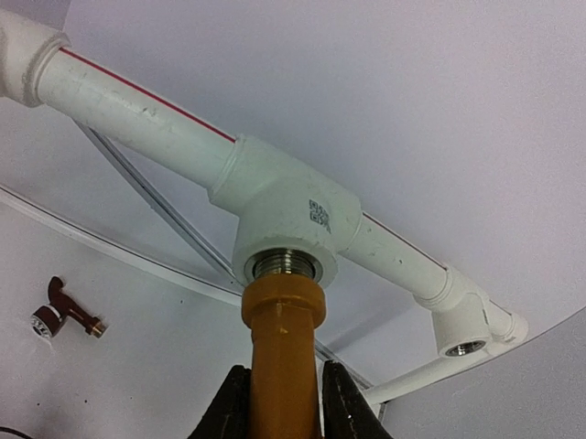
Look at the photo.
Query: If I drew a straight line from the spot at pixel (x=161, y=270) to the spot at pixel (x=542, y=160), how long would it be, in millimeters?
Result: 595 millimeters.
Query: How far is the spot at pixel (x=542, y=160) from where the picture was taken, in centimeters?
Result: 32.1 centimeters.
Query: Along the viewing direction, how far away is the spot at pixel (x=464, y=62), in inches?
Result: 12.4 inches.
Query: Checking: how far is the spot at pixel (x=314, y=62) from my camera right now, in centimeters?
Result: 39.1 centimeters.
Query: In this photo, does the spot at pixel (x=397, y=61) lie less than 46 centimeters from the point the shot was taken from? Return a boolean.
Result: True
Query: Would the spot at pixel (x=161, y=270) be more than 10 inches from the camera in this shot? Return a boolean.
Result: True
